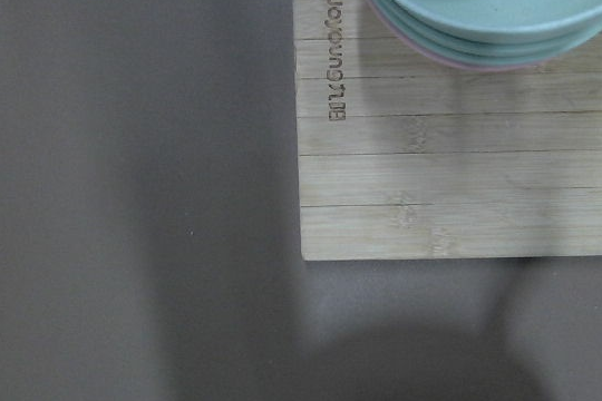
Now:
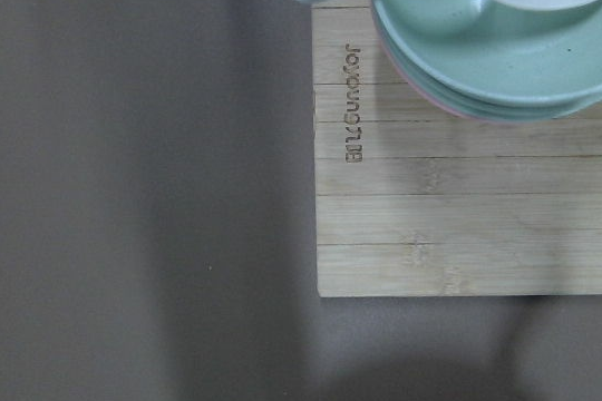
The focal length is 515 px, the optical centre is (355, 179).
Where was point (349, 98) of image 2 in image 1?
[331, 54]
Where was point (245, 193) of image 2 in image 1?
[226, 155]
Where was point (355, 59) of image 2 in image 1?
[337, 13]
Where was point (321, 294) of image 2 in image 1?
[305, 258]
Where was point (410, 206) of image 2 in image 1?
[396, 166]
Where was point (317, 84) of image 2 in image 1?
[298, 39]
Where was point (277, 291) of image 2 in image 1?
[260, 256]
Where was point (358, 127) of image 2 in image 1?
[341, 84]
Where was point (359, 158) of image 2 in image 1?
[343, 117]
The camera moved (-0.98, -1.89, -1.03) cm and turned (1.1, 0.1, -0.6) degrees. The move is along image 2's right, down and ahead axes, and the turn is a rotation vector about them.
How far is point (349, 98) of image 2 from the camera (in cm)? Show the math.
In image 1: (331, 54)
Lens distortion: small
With the camera's turn undone = (331, 54) rotated by (-1.1, -0.1, 0.6) degrees = (331, 64)
Parallax in y = 64 - 98 = -34 px
Pixels from centre = 64 - 179 = -115 px
Depth = (focal length * move down - pixels from centre * move ahead) / parallax = (515 * (-1.89) - (-115) * (-1.03)) / (-34) = (-973.35 - 118.45) / (-34) = -1091.8 / (-34) = 32.1 cm
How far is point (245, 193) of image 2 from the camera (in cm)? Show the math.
In image 1: (226, 155)
Lens distortion: small
With the camera's turn undone = (226, 155) rotated by (-1.1, -0.1, 0.6) degrees = (225, 164)
Parallax in y = 164 - 193 = -29 px
Pixels from centre = 164 - 179 = -15 px
Depth = (focal length * move down - pixels from centre * move ahead) / parallax = (515 * (-1.89) - (-15) * (-1.03)) / (-29) = (-973.35 - 15.45) / (-29) = -988.8 / (-29) = 34.1 cm
